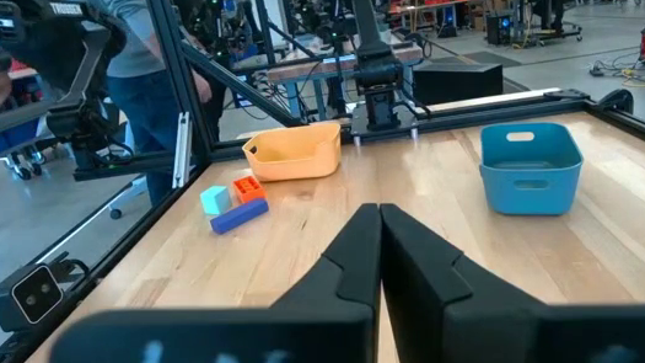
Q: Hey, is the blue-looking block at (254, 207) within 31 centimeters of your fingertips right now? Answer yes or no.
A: no
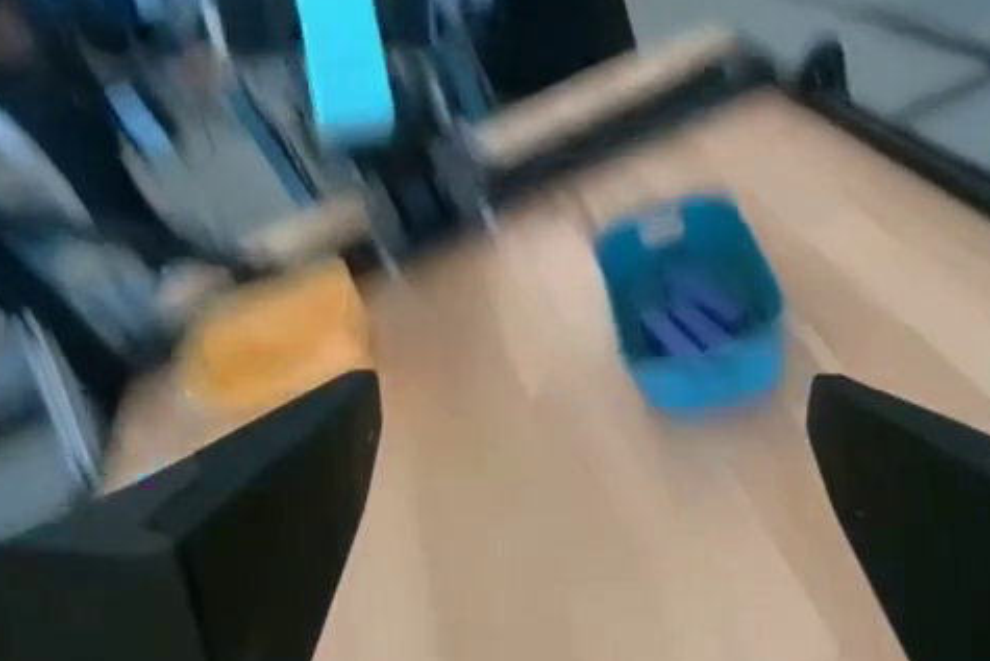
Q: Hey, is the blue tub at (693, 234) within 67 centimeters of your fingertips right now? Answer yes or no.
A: yes
